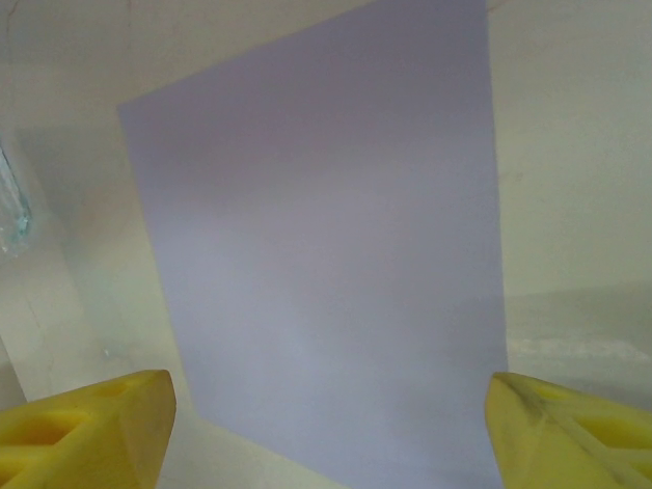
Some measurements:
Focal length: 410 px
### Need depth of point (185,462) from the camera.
~30.1 centimeters

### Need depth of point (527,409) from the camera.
~7.6 centimeters

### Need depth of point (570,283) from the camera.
~11.0 centimeters

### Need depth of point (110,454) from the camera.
~6.9 centimeters

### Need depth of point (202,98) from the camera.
~17.8 centimeters

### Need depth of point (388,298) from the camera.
~14.8 centimeters

